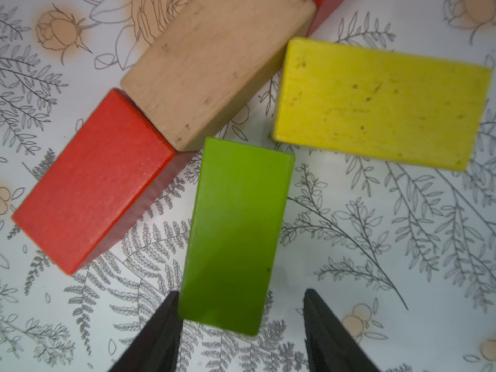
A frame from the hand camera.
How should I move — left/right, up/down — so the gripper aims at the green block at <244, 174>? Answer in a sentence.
Move 0.0 inches right and 2.1 inches up.
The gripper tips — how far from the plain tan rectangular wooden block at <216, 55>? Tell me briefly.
approx 3.5 inches
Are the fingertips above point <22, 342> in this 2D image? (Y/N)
Y.
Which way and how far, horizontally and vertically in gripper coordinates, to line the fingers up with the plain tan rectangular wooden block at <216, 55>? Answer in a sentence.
Shift 0.3 inches left and 3.4 inches up.
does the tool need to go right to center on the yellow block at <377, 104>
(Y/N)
Y
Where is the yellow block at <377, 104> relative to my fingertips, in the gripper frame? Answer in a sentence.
Move 1.6 inches right, 2.9 inches up and 0.3 inches forward.
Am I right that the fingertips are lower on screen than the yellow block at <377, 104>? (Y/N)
Y.
